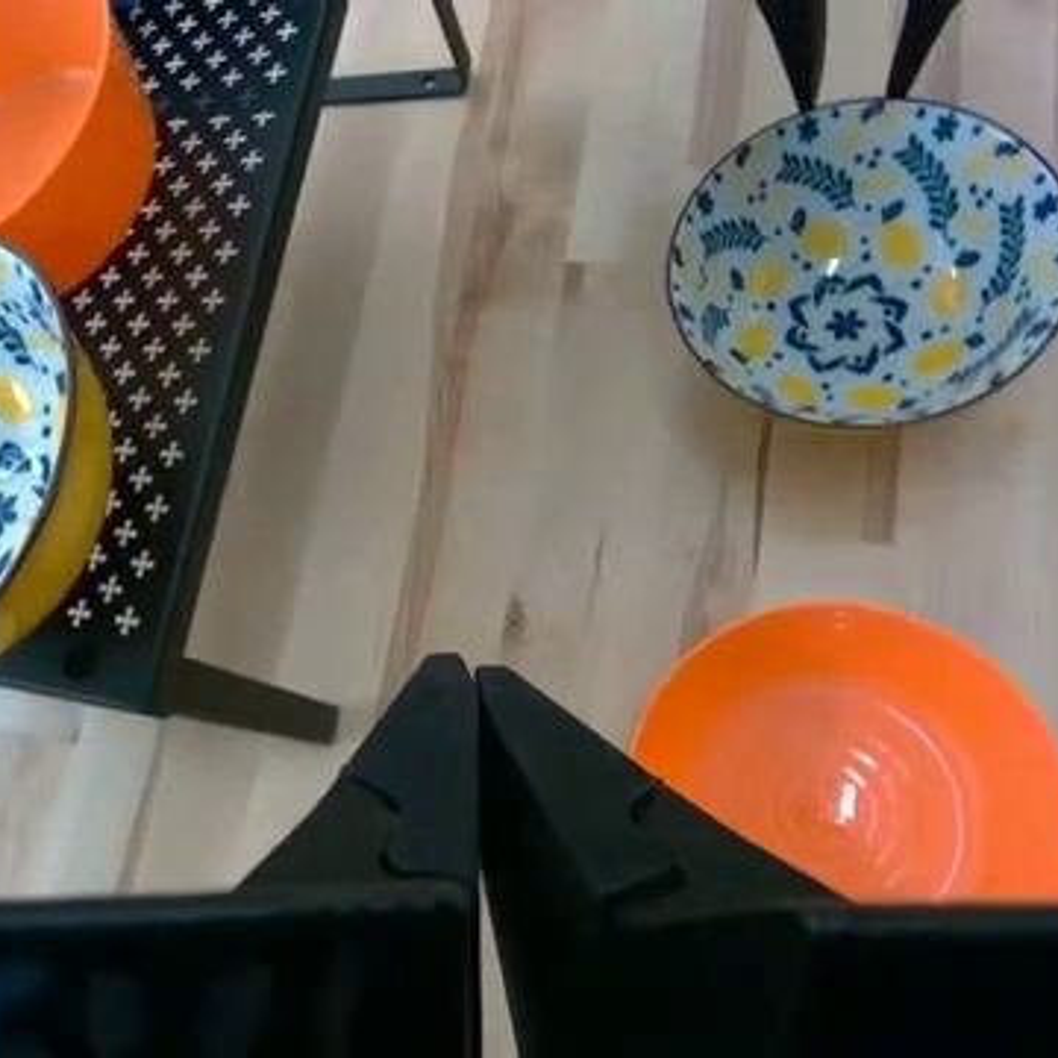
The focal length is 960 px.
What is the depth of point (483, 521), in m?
0.378
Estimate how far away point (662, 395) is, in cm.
37.0
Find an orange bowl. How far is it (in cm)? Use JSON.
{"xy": [841, 730], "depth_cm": 31.0}
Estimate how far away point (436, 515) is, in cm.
38.5
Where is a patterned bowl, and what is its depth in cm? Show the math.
Position in the image: (874, 248)
Opposite edges: (874, 101), (874, 424)
Size in pixels = 424 − 101 = 323 px
Physical size ≈ 11.0 cm
Depth = focal length × physical size ÷ size in pixels = 960 × 11.0 ÷ 323 = 32.7 cm
